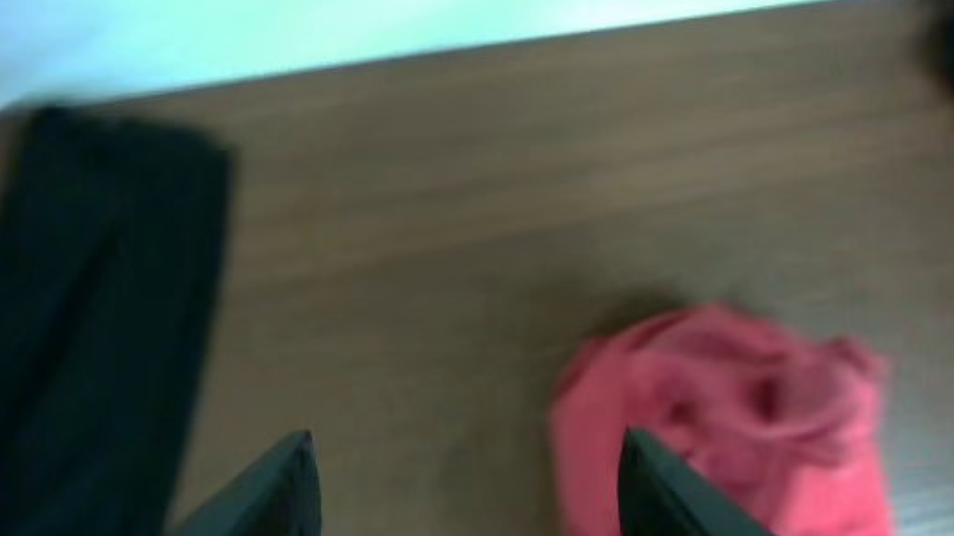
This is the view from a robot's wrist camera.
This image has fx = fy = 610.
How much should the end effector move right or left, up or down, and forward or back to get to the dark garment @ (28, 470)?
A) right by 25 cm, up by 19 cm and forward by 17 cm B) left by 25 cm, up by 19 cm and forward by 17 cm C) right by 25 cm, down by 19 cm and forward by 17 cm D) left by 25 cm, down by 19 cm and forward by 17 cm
D

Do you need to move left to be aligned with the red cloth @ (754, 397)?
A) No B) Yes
A

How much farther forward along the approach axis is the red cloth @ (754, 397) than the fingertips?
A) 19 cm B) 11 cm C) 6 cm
A

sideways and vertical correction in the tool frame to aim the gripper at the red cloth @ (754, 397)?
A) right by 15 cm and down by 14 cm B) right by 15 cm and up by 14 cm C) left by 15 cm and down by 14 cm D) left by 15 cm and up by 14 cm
A

